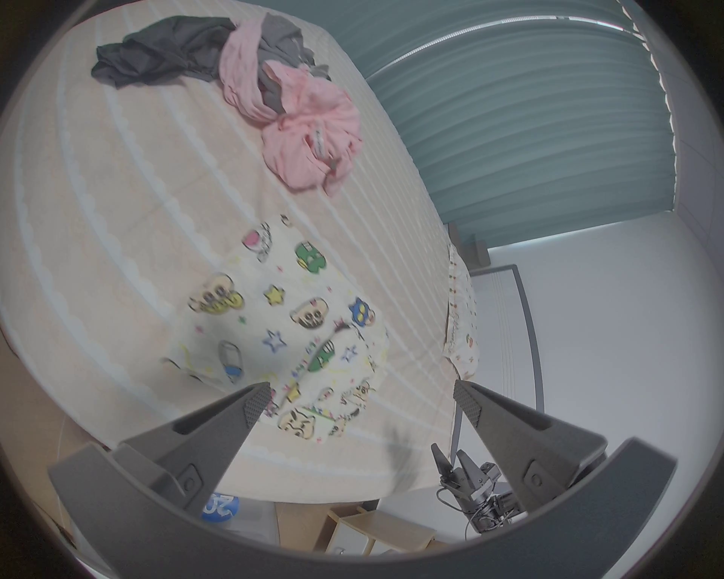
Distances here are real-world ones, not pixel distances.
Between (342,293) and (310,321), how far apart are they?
0.07 metres

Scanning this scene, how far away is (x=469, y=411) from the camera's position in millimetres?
77

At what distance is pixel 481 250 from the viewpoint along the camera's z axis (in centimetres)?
153.4

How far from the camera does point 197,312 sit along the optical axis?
0.14 meters

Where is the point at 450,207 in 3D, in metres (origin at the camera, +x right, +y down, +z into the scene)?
(0.735, -0.671, 1.445)

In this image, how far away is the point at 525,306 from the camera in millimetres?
1050

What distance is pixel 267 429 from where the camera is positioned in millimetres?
193

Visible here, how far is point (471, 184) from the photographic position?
124.4cm

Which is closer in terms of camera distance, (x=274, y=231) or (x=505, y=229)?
(x=274, y=231)

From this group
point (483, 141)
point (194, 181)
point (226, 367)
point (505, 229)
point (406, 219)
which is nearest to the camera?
point (226, 367)

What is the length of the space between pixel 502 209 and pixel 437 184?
22.42 inches

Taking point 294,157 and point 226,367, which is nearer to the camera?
point 226,367

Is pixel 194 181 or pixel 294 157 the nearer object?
pixel 194 181

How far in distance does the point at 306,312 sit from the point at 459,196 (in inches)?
62.46

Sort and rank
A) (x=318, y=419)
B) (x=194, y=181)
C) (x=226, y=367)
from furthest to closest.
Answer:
(x=318, y=419), (x=194, y=181), (x=226, y=367)

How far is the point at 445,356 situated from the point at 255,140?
0.93 metres

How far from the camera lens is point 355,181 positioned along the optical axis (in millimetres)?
455

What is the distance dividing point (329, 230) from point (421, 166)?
1.32 m

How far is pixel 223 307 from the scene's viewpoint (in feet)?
0.53

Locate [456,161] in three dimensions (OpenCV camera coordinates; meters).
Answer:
(0.683, -0.915, 1.153)

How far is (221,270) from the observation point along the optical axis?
17.1cm

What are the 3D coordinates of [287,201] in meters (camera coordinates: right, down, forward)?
(-0.117, -0.141, 0.284)

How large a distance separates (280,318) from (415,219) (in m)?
0.74
